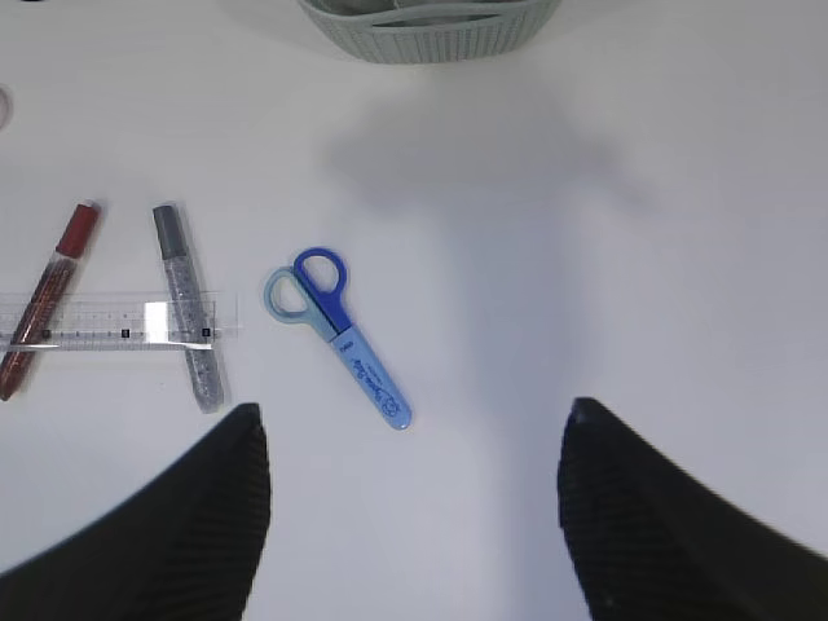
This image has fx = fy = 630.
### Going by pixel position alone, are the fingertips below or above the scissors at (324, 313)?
below

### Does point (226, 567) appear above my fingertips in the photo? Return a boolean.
false

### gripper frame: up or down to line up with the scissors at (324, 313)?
down

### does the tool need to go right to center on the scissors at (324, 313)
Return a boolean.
false

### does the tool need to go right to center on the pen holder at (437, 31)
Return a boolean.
true

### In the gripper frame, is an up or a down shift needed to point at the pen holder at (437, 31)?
up

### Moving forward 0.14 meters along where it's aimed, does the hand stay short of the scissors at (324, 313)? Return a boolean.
true

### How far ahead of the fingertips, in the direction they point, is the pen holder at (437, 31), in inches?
~9.7 inches

